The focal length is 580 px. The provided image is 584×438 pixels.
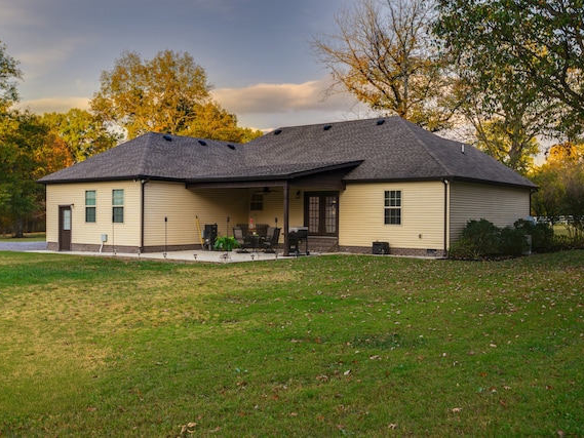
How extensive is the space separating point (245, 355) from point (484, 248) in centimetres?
1517

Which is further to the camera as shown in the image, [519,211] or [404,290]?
[519,211]

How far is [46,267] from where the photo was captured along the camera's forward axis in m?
16.9

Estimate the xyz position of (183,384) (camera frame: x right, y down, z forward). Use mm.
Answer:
(-1105, 1677, 5871)

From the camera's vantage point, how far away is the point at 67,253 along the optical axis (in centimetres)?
2265

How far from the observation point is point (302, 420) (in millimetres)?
4908

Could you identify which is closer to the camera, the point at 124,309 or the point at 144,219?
the point at 124,309

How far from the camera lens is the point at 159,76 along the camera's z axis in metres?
49.2

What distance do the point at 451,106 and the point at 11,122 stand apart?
1112 inches

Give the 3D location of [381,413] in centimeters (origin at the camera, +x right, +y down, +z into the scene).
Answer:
(77, 169, 503)

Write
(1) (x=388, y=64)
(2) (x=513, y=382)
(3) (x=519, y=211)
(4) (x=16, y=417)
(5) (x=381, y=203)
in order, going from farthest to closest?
(1) (x=388, y=64), (3) (x=519, y=211), (5) (x=381, y=203), (2) (x=513, y=382), (4) (x=16, y=417)

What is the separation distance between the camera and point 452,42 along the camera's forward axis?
555 inches

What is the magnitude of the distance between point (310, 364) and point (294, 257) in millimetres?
13562

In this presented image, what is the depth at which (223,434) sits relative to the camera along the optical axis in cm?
464

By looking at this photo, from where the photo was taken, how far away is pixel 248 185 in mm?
22009

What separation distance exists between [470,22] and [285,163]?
44.4ft

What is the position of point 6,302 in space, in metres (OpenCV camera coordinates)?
(-5.30, 1.54, 10.69)

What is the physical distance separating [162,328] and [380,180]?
1472 cm

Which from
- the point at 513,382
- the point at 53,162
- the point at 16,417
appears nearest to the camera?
the point at 16,417

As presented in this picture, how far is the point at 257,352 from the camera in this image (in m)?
7.08

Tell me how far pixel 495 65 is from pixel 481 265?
20.5 ft

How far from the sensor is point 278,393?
5.58 m

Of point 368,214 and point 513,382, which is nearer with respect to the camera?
point 513,382
